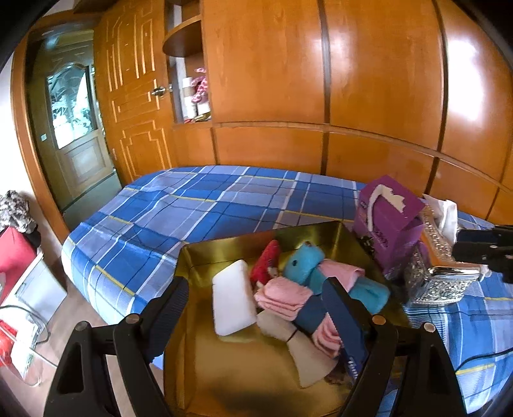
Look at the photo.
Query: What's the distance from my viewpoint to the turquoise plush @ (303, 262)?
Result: 25.1 cm
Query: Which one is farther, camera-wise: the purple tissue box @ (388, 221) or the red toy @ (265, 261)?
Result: The red toy
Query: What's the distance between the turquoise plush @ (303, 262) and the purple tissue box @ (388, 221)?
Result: 12.7 cm
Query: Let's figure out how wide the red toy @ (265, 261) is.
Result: 3.4 cm
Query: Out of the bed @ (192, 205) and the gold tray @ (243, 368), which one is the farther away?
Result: The bed
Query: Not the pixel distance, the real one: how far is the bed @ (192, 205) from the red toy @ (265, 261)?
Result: 30.8 cm
